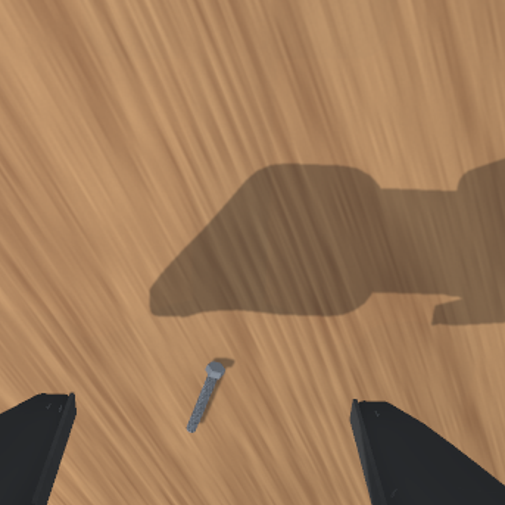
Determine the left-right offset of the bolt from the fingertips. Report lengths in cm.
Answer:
0.3 cm left
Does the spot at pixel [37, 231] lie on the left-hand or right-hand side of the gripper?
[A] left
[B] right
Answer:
[A] left
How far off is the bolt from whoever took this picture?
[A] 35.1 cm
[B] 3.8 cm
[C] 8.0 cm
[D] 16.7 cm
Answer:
[D] 16.7 cm
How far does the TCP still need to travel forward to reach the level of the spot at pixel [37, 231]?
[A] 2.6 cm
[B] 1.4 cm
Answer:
[A] 2.6 cm
